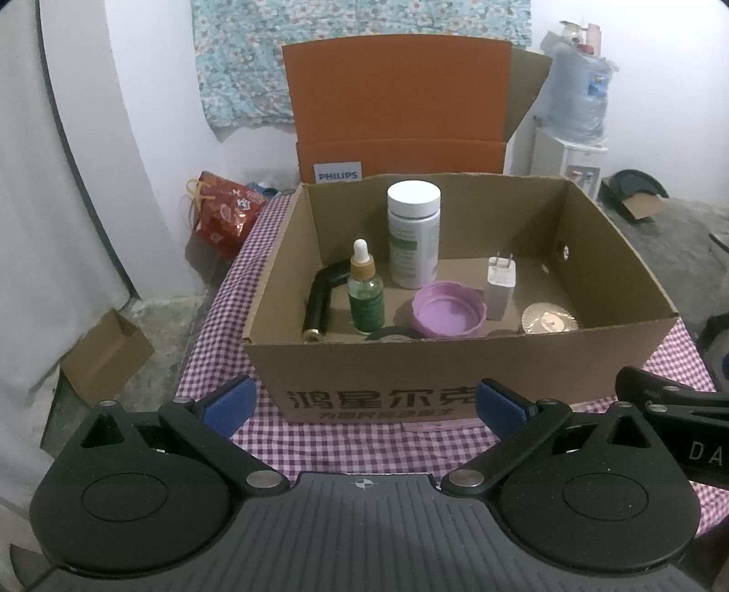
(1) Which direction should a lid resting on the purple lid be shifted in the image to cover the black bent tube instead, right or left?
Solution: left
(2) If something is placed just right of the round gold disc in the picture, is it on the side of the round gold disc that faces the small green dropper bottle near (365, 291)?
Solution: no
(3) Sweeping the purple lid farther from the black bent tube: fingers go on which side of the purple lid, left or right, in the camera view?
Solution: left
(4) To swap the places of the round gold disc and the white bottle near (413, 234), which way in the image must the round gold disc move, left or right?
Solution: left
